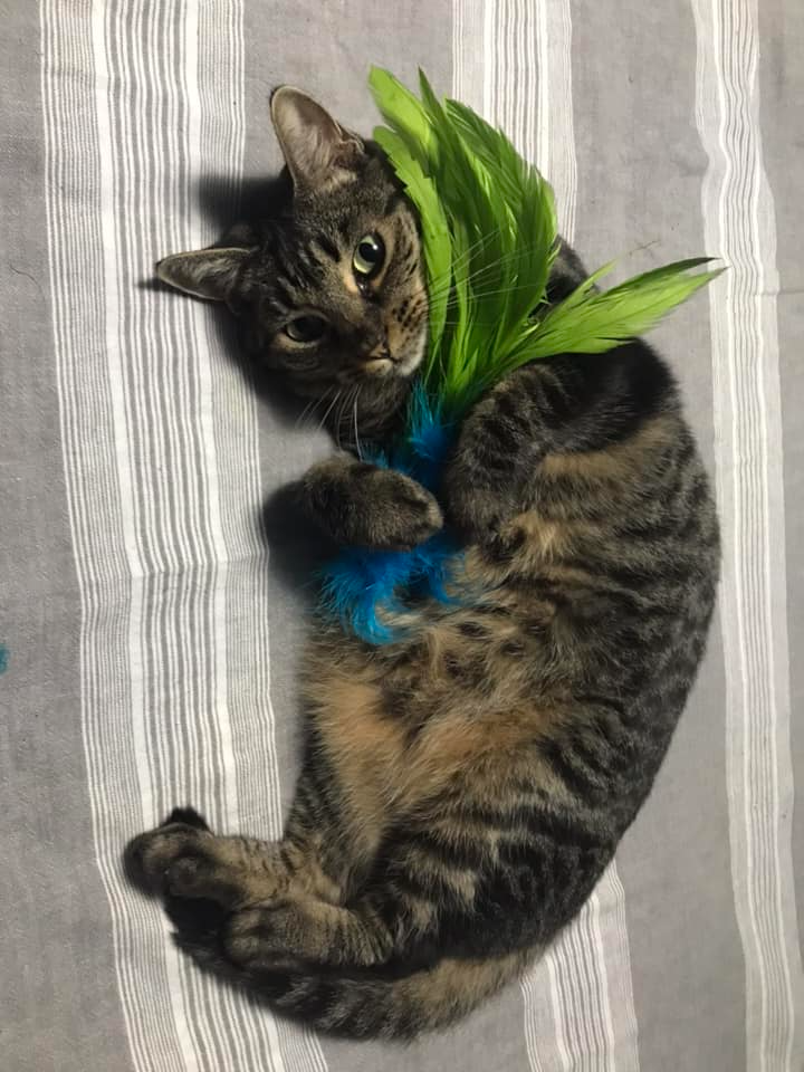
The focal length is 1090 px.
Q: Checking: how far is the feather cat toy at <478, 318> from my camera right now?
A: Roughly 43.6 centimetres.
